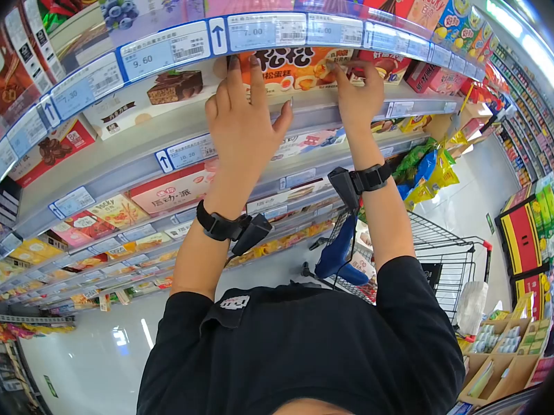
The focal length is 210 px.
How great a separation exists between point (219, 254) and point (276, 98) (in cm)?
25.8

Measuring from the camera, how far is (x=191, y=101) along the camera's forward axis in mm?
283

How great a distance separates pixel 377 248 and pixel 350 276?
1.312ft

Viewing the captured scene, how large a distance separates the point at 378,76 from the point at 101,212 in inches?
21.13

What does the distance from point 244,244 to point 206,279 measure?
0.257ft

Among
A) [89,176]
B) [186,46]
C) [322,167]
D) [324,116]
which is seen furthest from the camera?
[322,167]

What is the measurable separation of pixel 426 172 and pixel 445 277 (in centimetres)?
58.6

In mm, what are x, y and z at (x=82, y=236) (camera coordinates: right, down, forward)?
(-444, 68, 332)

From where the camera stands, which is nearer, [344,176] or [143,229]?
[344,176]

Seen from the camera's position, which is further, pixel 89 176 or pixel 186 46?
pixel 89 176

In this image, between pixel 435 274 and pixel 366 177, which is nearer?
pixel 366 177

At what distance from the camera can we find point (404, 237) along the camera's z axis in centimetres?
30.7

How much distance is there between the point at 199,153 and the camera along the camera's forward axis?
0.885ft

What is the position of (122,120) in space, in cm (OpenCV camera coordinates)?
(-24.0, -13.7, 24.8)

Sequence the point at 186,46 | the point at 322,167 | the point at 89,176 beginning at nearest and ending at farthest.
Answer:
the point at 186,46
the point at 89,176
the point at 322,167

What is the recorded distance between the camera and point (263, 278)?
1305mm

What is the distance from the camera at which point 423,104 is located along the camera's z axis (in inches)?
14.75

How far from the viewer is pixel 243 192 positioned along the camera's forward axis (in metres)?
0.277

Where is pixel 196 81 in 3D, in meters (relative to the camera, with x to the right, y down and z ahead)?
(-0.117, -0.187, 0.260)

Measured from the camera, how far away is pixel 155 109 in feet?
0.873

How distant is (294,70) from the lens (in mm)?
274

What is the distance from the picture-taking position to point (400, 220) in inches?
12.29

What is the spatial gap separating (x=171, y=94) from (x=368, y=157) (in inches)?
12.36
